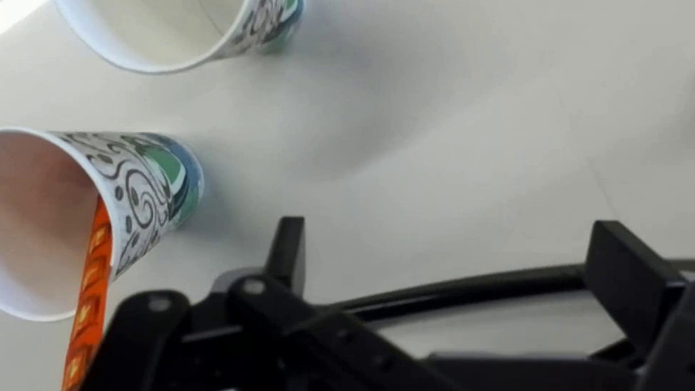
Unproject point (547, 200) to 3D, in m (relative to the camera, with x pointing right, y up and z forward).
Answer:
(0.113, -0.003, 0.297)

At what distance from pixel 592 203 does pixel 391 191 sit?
0.367 feet

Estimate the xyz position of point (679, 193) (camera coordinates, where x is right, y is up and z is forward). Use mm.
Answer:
(179, 1, 284)

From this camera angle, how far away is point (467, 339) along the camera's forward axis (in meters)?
0.322

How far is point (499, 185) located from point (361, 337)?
22.6cm

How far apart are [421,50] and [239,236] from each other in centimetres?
16.0

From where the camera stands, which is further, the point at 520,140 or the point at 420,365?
the point at 520,140

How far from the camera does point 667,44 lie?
26.9 centimetres

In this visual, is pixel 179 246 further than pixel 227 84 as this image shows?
Yes

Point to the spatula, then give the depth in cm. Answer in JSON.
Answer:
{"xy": [457, 292], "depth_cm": 31.2}

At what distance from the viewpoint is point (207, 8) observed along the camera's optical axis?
30.3 cm

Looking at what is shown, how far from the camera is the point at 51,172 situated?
0.917ft

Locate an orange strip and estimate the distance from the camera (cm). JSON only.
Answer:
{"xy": [88, 311], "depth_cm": 20.6}

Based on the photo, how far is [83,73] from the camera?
0.331 metres

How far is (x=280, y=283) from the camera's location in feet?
0.410

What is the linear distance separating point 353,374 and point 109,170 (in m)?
0.188

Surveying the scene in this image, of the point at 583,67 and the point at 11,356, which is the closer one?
the point at 583,67

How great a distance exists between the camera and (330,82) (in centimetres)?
30.4

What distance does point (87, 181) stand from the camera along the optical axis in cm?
30.6
